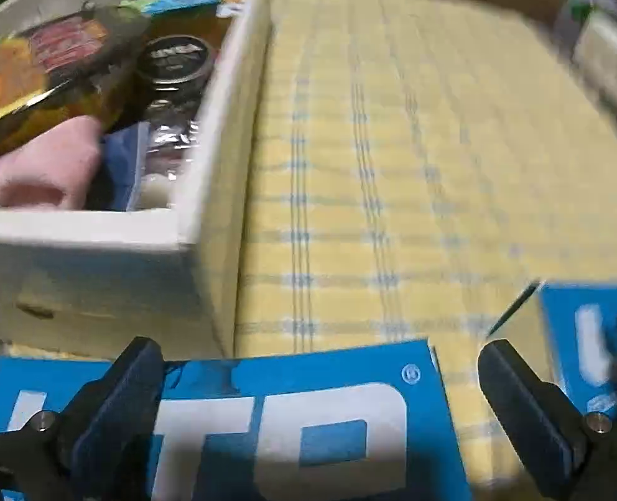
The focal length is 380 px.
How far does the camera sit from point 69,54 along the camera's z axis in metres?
0.164

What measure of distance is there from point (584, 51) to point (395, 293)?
488 millimetres

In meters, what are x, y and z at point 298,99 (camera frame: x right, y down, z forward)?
(-0.010, -0.130, 0.312)

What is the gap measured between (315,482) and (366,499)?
15mm

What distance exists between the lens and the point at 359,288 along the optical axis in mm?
211

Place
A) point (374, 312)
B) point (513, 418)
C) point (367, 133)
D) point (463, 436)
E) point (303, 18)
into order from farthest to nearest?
point (303, 18) > point (367, 133) > point (374, 312) > point (463, 436) > point (513, 418)

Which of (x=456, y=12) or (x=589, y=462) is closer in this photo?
(x=589, y=462)

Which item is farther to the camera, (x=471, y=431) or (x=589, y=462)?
(x=471, y=431)

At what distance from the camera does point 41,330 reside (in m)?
0.151

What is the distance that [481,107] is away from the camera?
1.095ft

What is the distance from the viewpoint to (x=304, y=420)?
0.101 m

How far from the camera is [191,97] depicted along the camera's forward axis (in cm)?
23.9

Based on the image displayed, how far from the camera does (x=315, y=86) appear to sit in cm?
32.8

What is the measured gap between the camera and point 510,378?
0.269 ft

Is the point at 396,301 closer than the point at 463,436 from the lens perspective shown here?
No

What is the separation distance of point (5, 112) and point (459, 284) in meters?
0.264

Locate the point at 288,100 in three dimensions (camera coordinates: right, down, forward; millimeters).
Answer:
(-18, -129, 312)

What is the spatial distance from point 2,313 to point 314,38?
0.404 meters

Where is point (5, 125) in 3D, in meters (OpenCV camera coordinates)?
(-0.146, -0.057, 0.133)

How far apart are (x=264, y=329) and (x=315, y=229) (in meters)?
0.072

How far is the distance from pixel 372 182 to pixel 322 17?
12.39 inches

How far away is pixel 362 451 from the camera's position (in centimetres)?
9.5

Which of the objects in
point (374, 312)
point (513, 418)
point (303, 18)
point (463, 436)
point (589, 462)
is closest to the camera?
point (589, 462)
